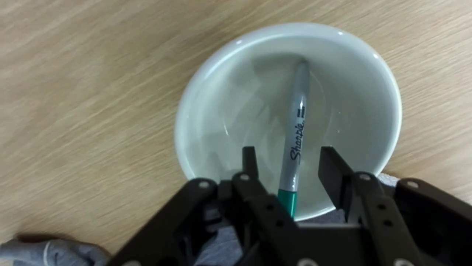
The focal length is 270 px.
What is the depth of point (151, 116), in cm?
21.2
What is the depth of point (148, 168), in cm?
23.6
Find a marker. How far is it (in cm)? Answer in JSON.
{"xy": [297, 112], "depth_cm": 17.5}
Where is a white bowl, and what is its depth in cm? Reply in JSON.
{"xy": [231, 113], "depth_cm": 20.7}
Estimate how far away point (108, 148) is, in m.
0.225
